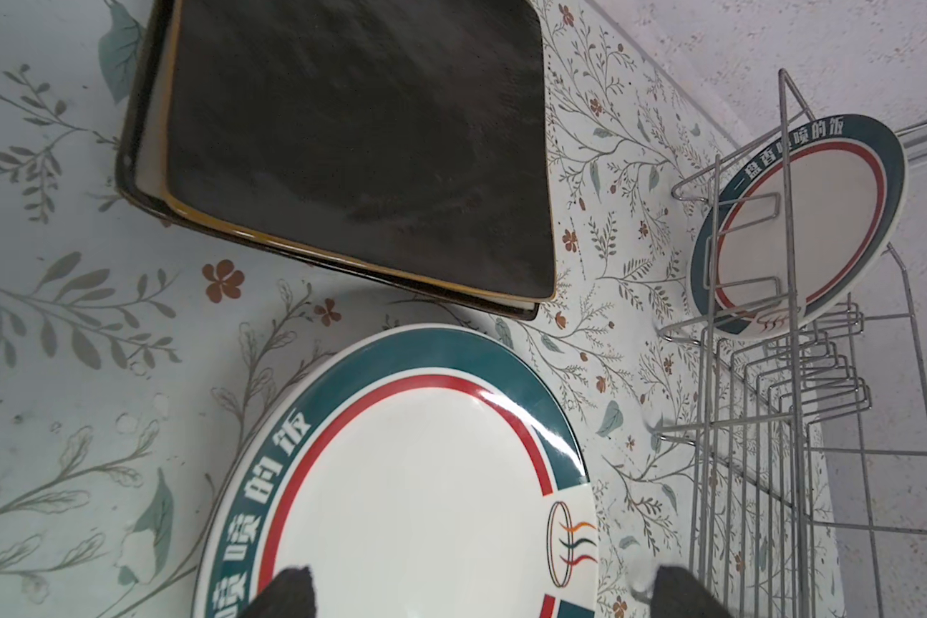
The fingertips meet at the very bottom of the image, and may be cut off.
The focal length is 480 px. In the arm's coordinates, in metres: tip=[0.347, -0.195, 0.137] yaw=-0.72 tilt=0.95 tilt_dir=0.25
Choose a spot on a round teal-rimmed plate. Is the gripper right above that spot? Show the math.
Round teal-rimmed plate: at (406, 479)
Spot straight below the gripper: (282, 533)
Gap right in the image ≈ 0.062 m
Gap up in the image ≈ 0.016 m
Image right, in the arm's axes = (cos(yaw), sin(yaw)) = (cos(-0.72), sin(-0.72)) = (0.752, -0.659)
Image up, in the arm's axes = (-sin(yaw), cos(yaw)) = (0.659, 0.752)
Move = gap right · image right + gap up · image up = 0.062 · (0.752, -0.659) + 0.016 · (0.659, 0.752) = (0.057, -0.029) m
Target = tip + move = (0.347, -0.195) + (0.057, -0.029) = (0.404, -0.224) m
Distance to move = √(0.057² + (-0.029)²) = 0.064 m
Lined up (within 0.02 m)? 0.064 ≥ 0.02, so no
